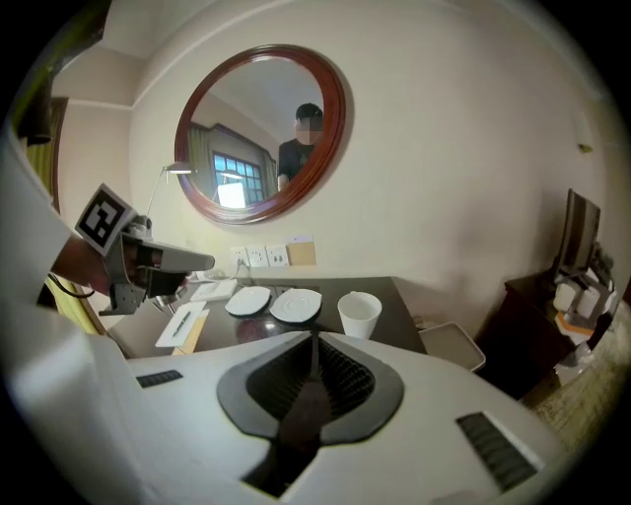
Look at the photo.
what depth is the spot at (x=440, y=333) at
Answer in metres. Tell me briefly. The spot at (x=440, y=333) appears at a camera distance of 0.458 m.
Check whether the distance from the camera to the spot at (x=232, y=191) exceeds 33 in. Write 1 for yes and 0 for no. 0
